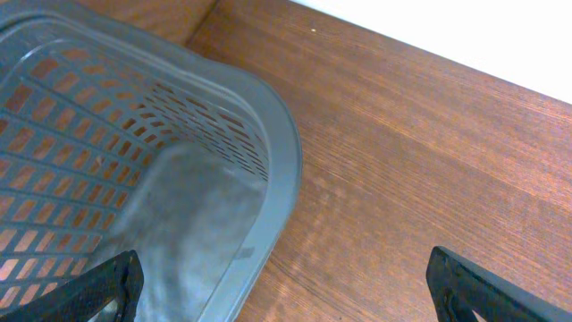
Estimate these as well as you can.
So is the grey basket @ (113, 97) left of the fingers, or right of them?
left
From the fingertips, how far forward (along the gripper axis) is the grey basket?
approximately 264 mm
